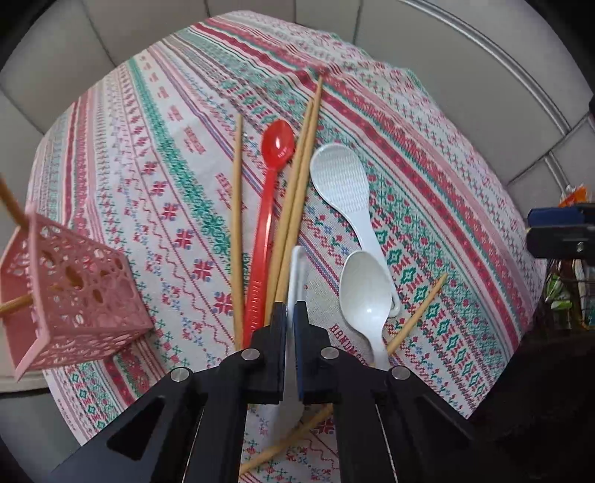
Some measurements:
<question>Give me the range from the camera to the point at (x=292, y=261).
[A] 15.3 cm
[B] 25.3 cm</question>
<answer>[A]</answer>
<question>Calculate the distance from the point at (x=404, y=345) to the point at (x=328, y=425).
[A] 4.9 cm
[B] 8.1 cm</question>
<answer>[B]</answer>
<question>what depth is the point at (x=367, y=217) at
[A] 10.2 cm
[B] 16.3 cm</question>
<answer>[B]</answer>
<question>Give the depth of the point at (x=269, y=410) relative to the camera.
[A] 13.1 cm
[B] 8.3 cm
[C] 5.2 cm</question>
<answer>[A]</answer>
